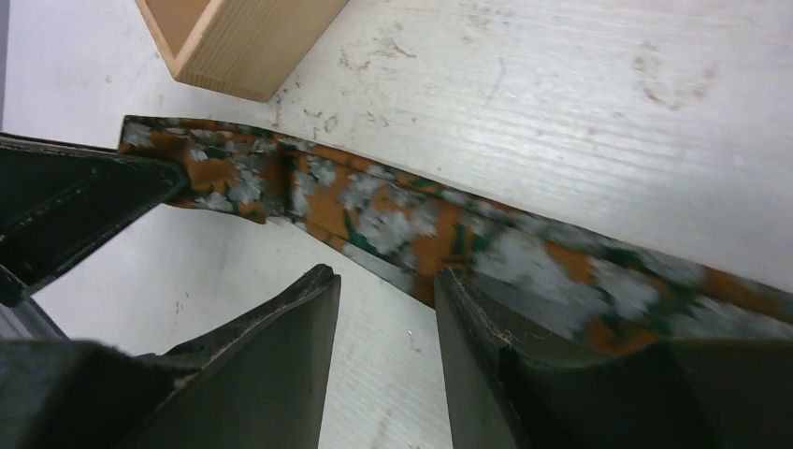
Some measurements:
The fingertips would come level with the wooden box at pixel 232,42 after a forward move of 9.6 cm.
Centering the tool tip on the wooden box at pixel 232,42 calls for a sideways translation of 6.9 cm to the left.
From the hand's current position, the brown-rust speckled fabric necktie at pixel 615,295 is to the right.
